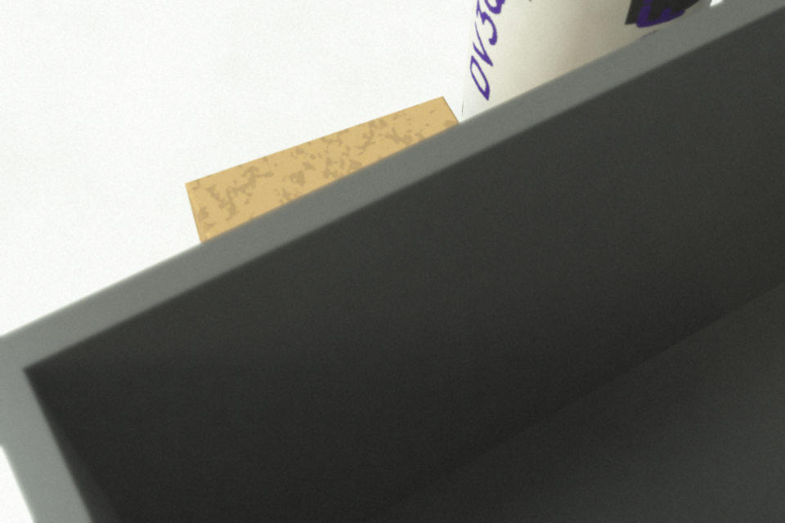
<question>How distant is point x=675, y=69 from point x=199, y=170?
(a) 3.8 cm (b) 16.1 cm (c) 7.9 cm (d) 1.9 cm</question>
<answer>(b) 16.1 cm</answer>
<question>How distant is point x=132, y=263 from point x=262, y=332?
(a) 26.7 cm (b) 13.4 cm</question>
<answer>(b) 13.4 cm</answer>
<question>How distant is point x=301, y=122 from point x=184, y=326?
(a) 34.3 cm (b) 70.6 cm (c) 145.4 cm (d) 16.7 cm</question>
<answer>(d) 16.7 cm</answer>
